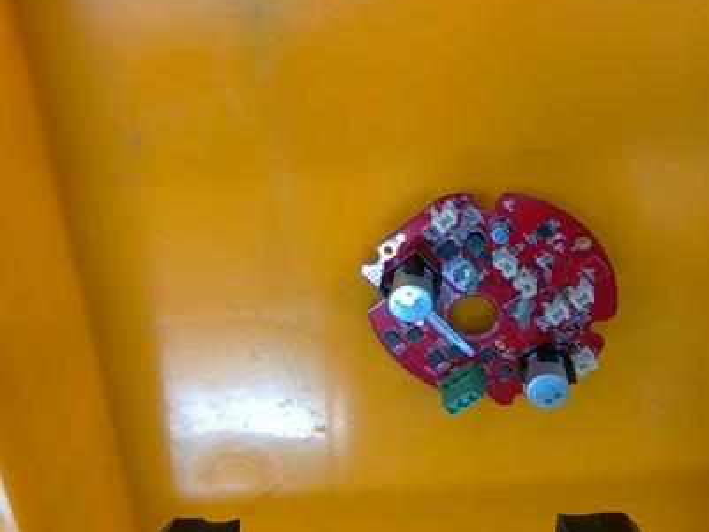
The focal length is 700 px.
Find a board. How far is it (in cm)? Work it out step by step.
Position in the image: (494, 301)
Opposite edges: (413, 217), (575, 378)
Size in the image = √((575 − 413)² + (378 − 217)²) = 228 px
True size ≈ 8.7 cm
Distance from the camera = focal length × true size / size in the image = 700 × 8.7 / 228 = 26.7 cm
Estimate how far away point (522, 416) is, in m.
0.289
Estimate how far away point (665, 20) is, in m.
0.231
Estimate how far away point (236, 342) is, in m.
0.270
